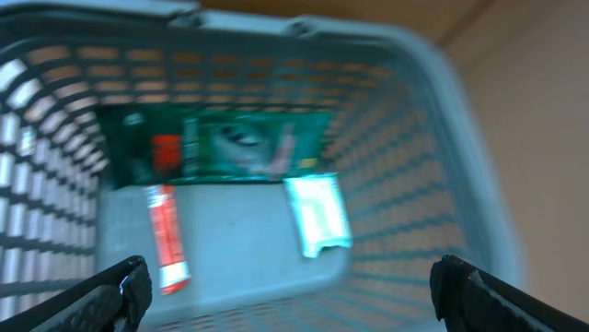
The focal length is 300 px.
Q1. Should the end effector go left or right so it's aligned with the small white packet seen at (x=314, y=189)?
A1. Right.

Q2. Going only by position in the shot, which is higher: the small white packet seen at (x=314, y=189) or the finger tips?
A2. The small white packet seen at (x=314, y=189).

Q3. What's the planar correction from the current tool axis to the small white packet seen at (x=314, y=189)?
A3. Right by 30mm and down by 171mm.

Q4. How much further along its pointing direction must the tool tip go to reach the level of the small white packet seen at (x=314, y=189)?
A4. 342mm.

